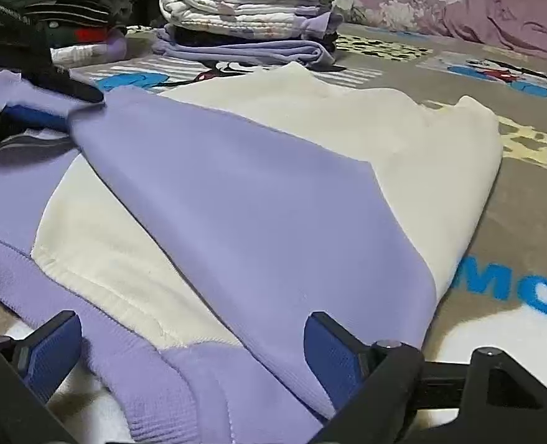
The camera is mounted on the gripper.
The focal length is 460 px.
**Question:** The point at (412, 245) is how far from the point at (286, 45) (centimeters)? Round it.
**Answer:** 48 centimeters

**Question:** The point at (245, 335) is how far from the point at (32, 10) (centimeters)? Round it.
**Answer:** 61 centimeters

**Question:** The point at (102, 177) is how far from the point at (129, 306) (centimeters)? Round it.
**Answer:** 10 centimeters

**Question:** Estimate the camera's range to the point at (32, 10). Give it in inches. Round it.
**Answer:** 21 inches

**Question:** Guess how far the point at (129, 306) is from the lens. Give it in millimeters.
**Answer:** 162 millimeters

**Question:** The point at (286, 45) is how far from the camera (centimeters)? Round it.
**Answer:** 60 centimeters

